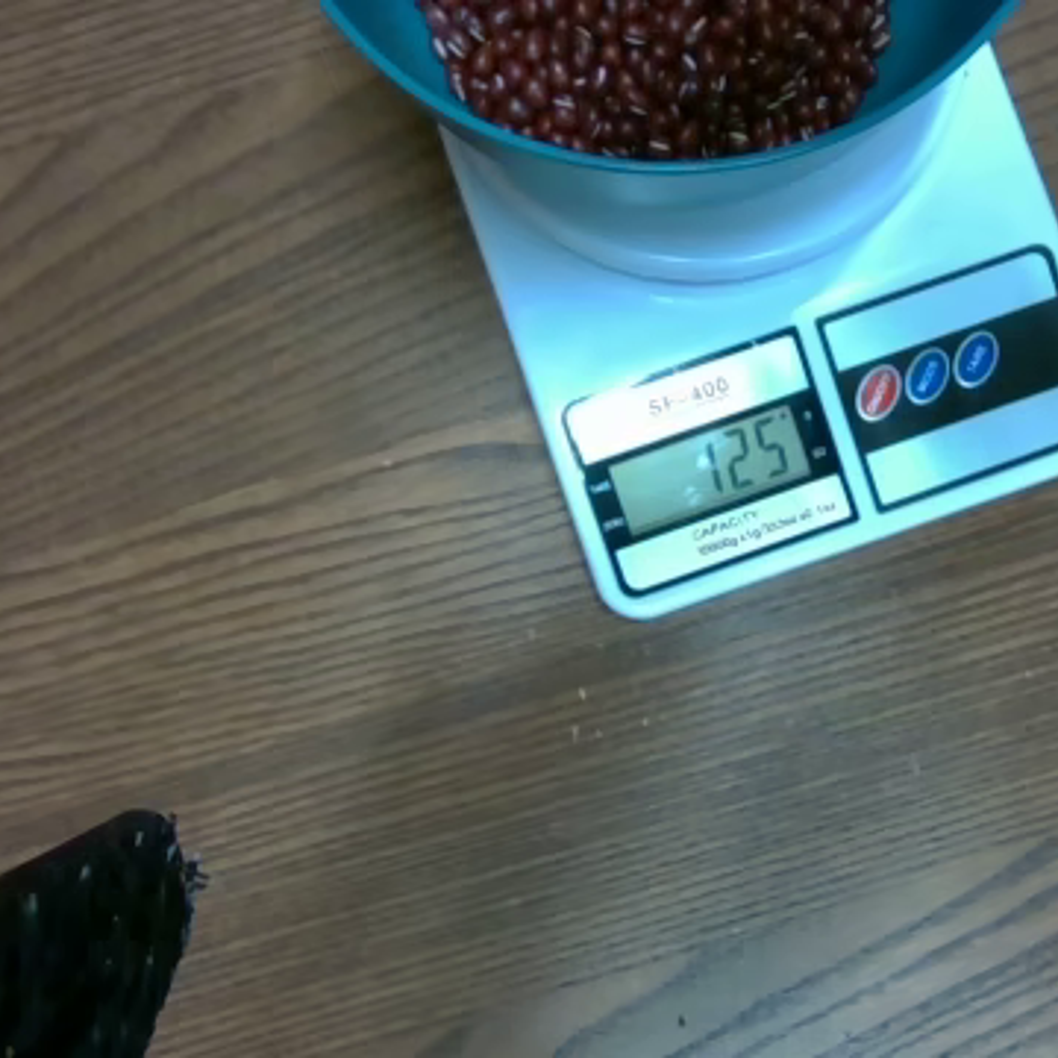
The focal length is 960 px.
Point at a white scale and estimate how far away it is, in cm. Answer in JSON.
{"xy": [815, 377], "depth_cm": 26.1}
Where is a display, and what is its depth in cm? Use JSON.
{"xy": [730, 459], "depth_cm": 26.1}
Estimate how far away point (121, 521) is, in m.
0.28
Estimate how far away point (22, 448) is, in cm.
27.8
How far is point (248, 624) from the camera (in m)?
0.28
